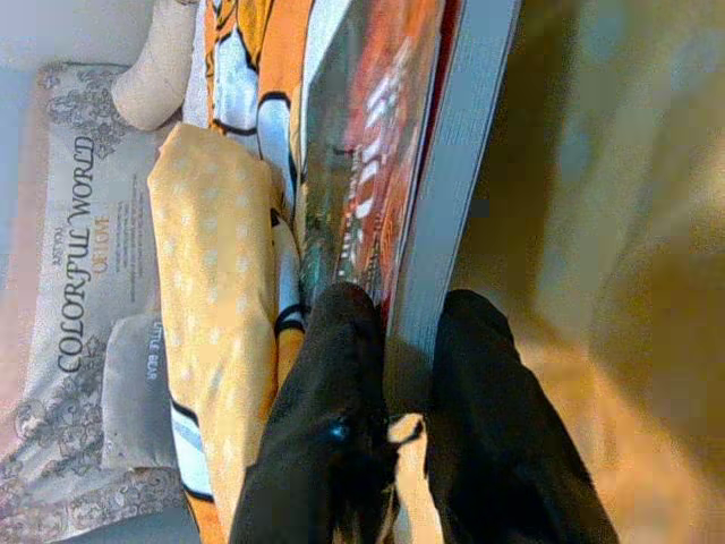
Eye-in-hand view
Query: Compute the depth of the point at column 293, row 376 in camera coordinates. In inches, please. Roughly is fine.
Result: I'd say 3 inches.
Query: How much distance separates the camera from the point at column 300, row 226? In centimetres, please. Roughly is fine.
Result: Close to 29 centimetres.
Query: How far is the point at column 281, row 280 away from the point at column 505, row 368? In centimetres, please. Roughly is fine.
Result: I'd say 22 centimetres.
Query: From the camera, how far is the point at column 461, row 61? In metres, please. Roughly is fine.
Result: The point at column 461, row 61 sits about 0.07 metres away.
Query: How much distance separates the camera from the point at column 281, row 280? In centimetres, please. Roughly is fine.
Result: It's about 28 centimetres away.
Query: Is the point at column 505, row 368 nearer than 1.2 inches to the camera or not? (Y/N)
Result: N
